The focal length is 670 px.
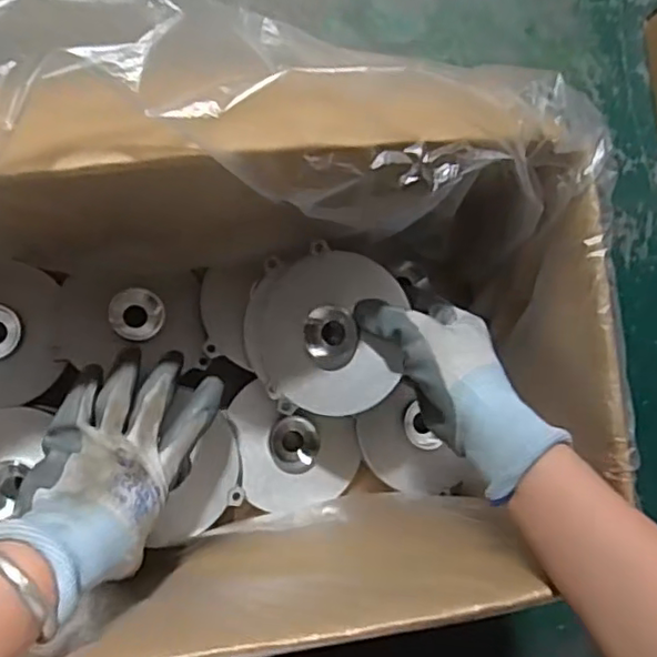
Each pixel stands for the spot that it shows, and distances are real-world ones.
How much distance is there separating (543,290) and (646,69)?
1157 millimetres

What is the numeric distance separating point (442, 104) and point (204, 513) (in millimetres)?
327

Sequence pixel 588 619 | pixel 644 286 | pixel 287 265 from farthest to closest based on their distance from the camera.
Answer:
pixel 644 286
pixel 287 265
pixel 588 619

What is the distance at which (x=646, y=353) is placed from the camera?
1.34 metres

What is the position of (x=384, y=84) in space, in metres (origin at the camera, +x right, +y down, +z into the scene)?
(0.030, -0.129, 0.355)

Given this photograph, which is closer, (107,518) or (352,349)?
(107,518)

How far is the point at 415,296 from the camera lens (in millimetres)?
448

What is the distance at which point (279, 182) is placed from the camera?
0.35 metres

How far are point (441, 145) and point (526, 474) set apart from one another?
0.599 ft

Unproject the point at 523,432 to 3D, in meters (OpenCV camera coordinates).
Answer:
(0.106, 0.057, 0.364)

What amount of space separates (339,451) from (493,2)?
1.09 metres

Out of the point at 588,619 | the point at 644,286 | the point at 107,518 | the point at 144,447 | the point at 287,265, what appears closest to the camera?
the point at 588,619

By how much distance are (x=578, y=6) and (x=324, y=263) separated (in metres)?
1.16

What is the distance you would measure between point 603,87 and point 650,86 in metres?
0.10

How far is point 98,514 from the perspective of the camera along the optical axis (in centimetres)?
36.8

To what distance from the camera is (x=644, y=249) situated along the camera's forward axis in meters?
1.33

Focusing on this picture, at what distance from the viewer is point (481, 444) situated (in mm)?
375

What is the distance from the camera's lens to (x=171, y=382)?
44.9 centimetres

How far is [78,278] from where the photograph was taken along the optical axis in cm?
49.5

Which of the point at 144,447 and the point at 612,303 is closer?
the point at 612,303

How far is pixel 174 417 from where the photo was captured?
17.74 inches

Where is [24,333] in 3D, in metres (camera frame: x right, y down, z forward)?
(-0.227, 0.004, 0.500)

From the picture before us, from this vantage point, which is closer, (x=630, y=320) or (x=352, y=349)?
(x=352, y=349)
